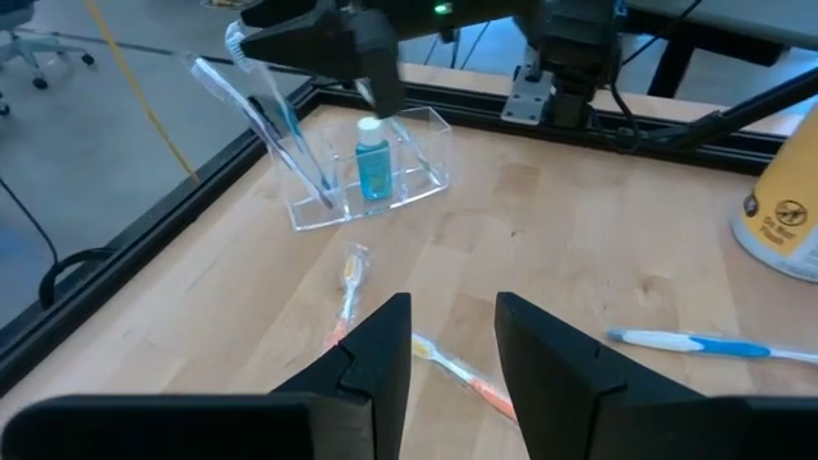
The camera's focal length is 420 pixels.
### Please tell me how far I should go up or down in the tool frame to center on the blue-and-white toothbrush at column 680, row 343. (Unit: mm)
Down by 136mm

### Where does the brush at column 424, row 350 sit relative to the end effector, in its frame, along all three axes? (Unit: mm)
Left by 1mm; down by 144mm; forward by 181mm

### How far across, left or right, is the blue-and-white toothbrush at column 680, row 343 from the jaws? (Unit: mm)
Right by 201mm

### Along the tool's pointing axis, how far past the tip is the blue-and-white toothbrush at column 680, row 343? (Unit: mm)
180mm

